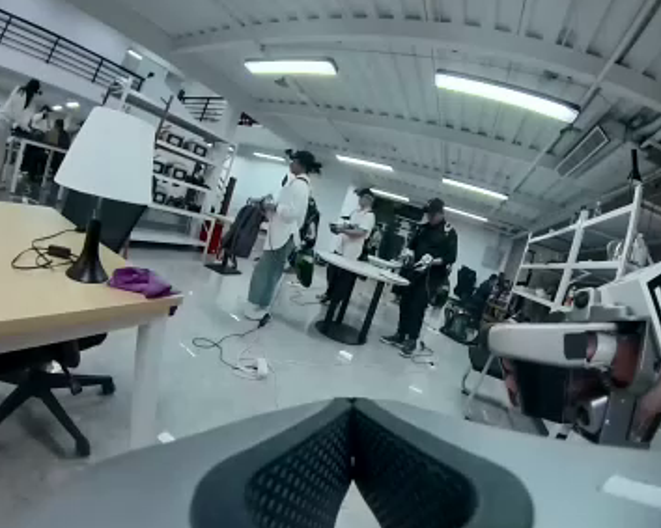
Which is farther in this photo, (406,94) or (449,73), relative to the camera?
(406,94)

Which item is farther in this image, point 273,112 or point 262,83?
point 273,112

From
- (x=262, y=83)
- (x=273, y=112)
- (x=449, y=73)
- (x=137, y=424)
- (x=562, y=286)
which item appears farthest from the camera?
(x=273, y=112)

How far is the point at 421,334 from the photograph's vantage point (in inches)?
149.83

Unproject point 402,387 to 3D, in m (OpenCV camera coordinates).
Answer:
(0.574, 1.006, 2.132)

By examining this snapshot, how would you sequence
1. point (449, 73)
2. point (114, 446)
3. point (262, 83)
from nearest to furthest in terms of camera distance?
point (114, 446) < point (449, 73) < point (262, 83)

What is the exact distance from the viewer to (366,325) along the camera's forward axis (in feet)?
9.290

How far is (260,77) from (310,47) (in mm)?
1433

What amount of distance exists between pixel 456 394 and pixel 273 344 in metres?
1.657

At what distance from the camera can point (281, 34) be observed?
235.9cm

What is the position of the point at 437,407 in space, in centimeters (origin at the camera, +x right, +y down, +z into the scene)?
(81.4, 111.6, 194.2)

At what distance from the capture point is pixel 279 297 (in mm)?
3488

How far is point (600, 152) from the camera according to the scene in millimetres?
2014

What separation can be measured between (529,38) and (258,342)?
319.1 cm

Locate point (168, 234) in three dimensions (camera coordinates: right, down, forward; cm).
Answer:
(-252.4, -45.9, 409.0)

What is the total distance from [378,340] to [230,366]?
1782 millimetres

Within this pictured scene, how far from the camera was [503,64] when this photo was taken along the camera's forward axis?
1900 mm

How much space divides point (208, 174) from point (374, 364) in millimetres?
3916

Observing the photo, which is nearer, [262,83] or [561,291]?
[561,291]

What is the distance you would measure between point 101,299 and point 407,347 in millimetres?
2947

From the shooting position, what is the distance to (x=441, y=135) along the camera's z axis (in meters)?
3.609

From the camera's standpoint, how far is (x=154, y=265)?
3025 millimetres

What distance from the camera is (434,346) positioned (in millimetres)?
3437
